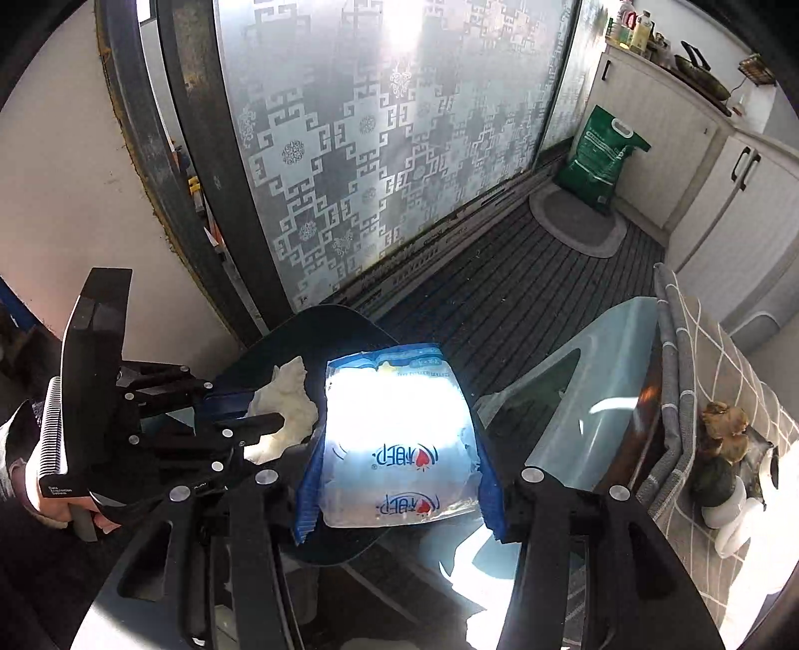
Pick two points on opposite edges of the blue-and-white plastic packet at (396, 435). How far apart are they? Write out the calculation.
Physical span ≈ 5.2 cm
Endpoints: (324, 442), (473, 428)
Span in pixels = √((473 - 324)² + (442 - 428)²) = 150 px
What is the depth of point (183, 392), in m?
0.172
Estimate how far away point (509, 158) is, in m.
0.690
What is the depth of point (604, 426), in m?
0.132
